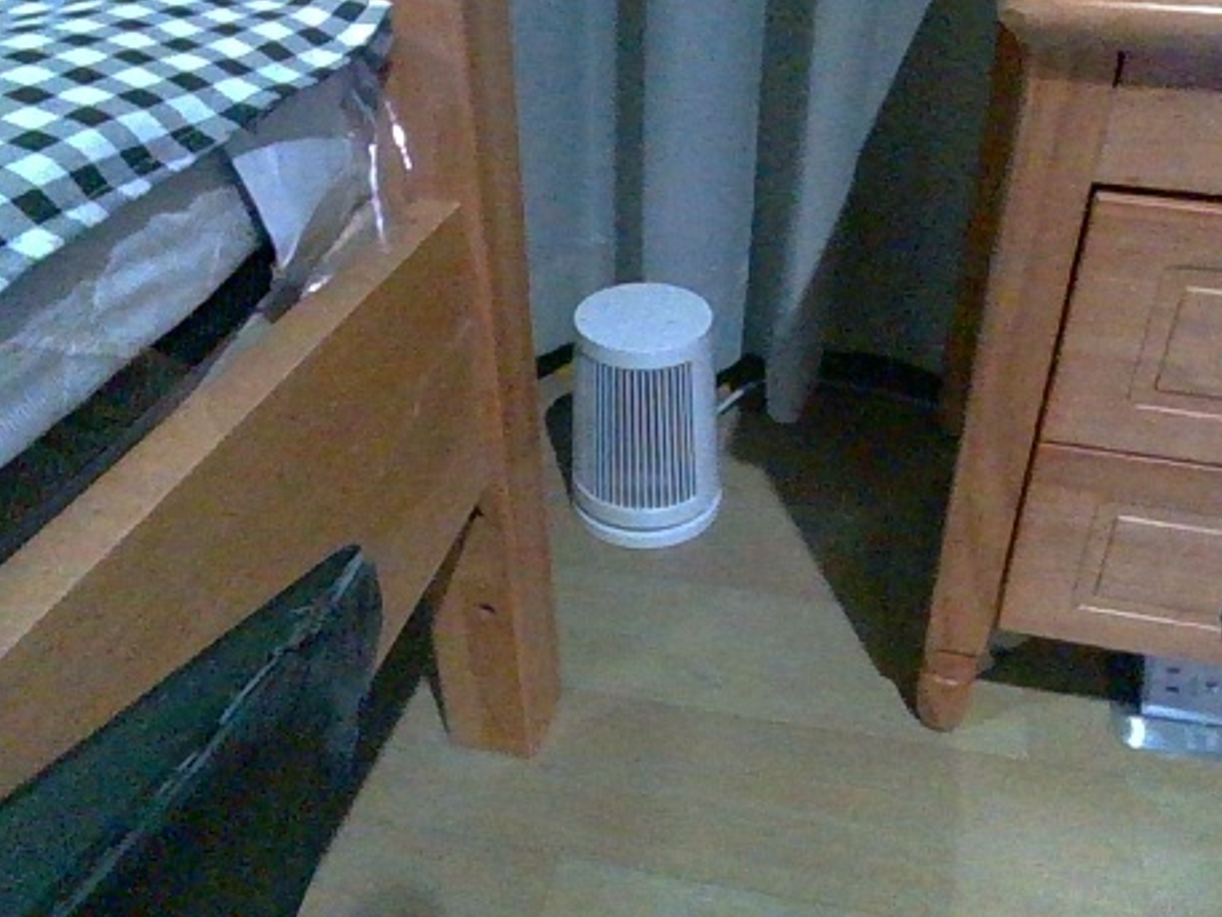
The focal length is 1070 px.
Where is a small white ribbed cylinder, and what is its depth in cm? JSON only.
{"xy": [645, 410], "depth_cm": 84.2}
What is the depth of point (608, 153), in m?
0.97
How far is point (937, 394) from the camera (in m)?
1.02
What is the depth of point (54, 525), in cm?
26.7
